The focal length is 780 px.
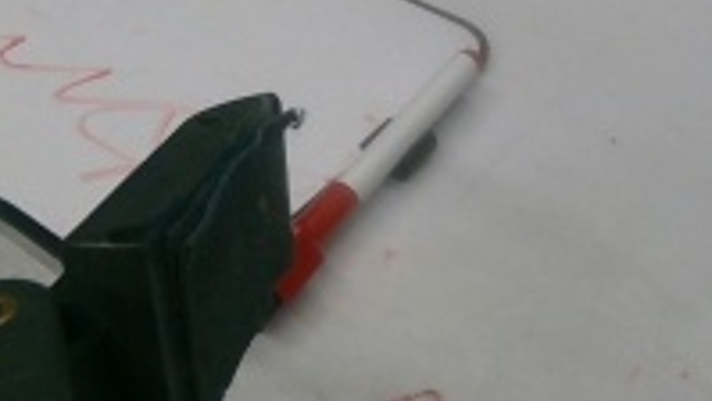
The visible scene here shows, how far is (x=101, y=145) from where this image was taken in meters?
0.247

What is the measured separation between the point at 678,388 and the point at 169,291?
16.1cm

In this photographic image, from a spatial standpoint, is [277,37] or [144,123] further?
[277,37]

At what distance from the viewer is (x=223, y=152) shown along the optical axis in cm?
8.3

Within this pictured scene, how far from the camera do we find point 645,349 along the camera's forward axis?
0.202m

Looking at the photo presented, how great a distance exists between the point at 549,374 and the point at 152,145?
13.5 cm

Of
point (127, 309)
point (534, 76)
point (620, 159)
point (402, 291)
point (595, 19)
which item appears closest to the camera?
point (127, 309)

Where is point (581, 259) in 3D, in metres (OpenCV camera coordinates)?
(0.066, 0.017, 0.222)

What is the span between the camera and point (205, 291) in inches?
3.03

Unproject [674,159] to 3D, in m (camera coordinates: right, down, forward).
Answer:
(0.108, -0.013, 0.250)

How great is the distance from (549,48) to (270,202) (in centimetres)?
22.4

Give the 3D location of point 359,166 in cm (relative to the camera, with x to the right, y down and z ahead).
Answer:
(0.2, -1.0, 23.3)

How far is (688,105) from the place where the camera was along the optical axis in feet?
0.886

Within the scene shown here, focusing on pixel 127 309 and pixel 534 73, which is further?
pixel 534 73

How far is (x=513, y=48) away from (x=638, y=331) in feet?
0.423

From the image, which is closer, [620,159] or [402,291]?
[402,291]

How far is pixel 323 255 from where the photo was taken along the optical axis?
21.8 cm

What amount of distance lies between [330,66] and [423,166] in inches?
2.19

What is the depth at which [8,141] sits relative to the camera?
247 millimetres

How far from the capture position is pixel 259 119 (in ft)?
0.299

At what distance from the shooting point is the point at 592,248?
0.225 m

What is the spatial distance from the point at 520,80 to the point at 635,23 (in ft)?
0.225

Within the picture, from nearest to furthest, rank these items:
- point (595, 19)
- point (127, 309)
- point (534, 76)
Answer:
point (127, 309)
point (534, 76)
point (595, 19)
